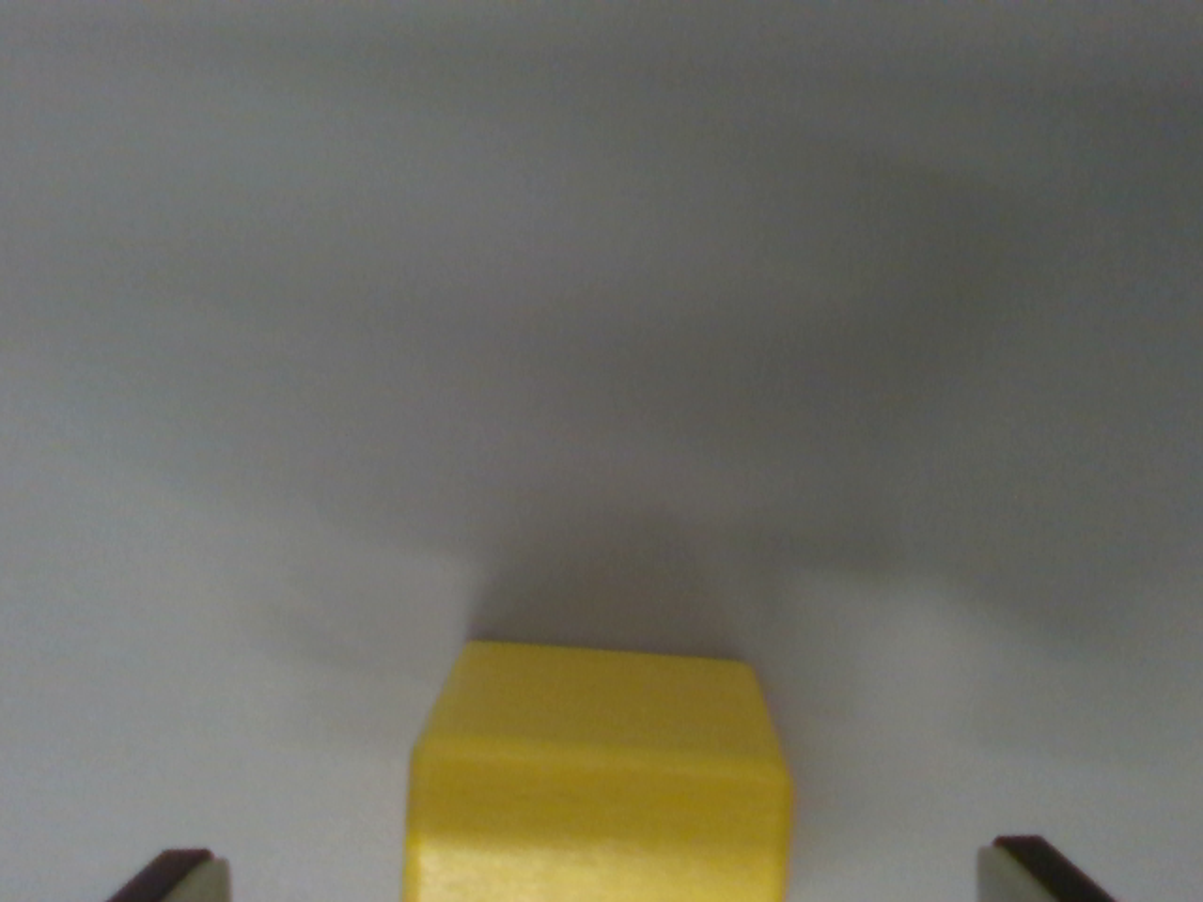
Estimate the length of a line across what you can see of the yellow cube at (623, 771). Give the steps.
Physical span ≈ 4.2 cm
Edges: (410, 771), (784, 771)
Apparent span = 784 - 410 = 374 px
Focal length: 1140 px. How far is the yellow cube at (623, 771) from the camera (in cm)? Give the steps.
Distance from the camera = focal length × physical span / apparent span = 1140 × 4.2 / 374 = 12.8 cm
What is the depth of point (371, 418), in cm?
16.6
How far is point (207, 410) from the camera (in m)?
0.166
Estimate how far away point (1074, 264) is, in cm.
16.2
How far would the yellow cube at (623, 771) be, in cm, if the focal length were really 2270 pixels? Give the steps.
Distance from the camera = focal length × physical span / apparent span = 2270 × 4.2 / 374 = 25.5 cm
